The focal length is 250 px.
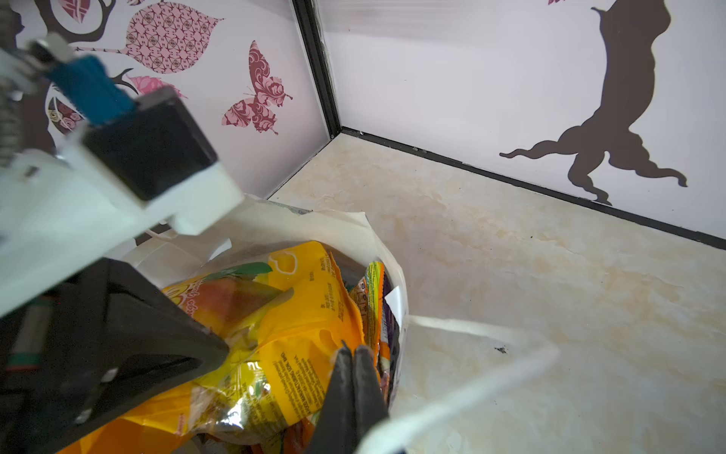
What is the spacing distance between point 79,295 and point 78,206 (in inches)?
1.58

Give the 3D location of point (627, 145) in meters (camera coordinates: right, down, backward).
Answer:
(0.432, -0.103, -0.399)

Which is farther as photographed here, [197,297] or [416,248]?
[416,248]

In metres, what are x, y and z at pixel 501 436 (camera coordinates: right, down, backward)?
(0.168, 0.233, -0.286)

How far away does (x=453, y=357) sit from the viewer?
0.341m

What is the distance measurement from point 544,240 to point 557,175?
0.145 metres

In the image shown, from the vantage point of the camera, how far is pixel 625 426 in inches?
10.76

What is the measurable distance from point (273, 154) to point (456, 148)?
1.494 feet

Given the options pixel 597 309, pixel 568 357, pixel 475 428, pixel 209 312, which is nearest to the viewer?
pixel 209 312

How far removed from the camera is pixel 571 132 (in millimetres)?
433

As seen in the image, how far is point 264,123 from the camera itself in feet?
2.034

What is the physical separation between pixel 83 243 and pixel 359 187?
512mm

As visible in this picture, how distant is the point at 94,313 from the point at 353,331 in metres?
0.132

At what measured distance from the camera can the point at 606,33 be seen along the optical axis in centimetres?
34.2

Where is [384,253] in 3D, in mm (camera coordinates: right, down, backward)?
(26, 29, -206)

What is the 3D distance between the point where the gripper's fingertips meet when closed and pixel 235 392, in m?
0.112

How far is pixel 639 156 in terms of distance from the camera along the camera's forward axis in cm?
39.7

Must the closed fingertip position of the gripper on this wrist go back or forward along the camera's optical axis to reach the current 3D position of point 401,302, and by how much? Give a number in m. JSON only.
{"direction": "forward", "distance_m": 0.085}

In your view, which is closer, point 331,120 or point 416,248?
point 416,248

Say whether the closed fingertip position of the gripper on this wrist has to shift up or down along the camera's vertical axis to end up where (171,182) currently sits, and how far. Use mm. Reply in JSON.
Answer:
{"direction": "up", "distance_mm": 61}

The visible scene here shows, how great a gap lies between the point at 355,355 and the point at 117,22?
554 millimetres

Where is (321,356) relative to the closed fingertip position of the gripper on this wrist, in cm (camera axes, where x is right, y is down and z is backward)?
(-1.8, 3.3, -6.6)

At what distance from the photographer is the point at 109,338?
10.0 cm

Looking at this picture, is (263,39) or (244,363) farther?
(263,39)

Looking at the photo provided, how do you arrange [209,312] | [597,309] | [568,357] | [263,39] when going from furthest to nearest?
1. [263,39]
2. [597,309]
3. [568,357]
4. [209,312]

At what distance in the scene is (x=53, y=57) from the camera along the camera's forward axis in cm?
7.0

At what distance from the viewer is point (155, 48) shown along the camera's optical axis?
42.1cm
